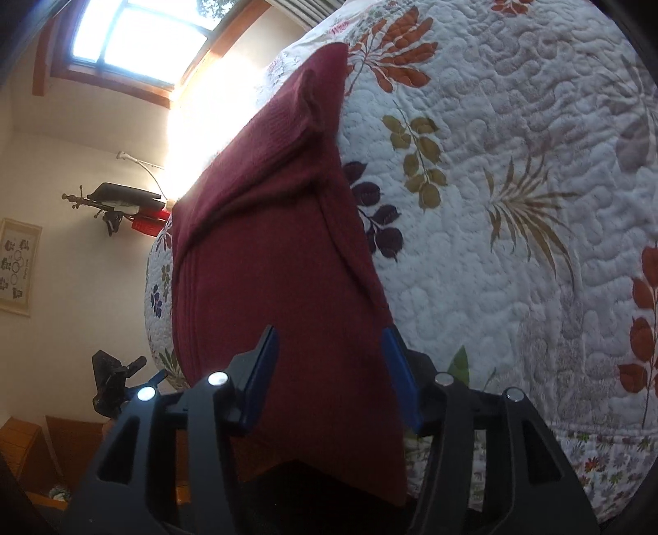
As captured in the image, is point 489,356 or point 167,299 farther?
point 167,299

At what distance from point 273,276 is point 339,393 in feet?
0.34

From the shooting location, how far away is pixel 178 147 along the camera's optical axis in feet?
7.02

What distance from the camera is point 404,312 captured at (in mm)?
173

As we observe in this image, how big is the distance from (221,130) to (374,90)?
4.674 feet

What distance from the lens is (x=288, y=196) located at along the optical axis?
20.4cm

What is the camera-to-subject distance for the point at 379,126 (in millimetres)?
198

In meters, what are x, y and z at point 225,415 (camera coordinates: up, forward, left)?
(-0.043, 0.061, 0.031)

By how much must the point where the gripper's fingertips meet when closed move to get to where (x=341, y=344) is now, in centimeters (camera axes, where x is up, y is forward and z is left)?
(-1.5, 3.8, -0.6)

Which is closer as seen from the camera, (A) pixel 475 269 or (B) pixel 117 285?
(A) pixel 475 269

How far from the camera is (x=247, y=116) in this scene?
989 mm

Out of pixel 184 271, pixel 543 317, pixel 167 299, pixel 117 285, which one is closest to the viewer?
pixel 543 317

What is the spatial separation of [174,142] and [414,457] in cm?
299.6

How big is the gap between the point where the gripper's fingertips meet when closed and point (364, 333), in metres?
0.04

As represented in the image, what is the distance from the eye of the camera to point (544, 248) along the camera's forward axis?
0.466ft

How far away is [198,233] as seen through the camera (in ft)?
0.94

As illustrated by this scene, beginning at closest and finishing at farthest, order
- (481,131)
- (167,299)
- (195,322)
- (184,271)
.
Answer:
(481,131) < (195,322) < (184,271) < (167,299)

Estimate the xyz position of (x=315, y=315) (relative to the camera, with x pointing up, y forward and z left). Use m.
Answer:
(-0.033, 0.180, 0.011)

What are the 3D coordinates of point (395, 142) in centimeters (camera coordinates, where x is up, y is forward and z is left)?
(11.2, 19.8, -5.7)

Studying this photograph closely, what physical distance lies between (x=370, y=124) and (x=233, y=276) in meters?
0.19

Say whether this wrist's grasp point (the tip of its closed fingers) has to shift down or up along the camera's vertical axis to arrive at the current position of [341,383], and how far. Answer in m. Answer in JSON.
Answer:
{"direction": "down", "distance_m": 0.042}

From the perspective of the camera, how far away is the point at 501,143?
0.16 m

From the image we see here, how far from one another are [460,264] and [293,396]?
0.535 feet

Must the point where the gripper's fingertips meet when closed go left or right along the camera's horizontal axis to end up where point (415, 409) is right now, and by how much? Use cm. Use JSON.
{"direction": "right", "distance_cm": 2.5}

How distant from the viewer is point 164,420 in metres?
0.06

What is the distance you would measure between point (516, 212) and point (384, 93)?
0.17 meters
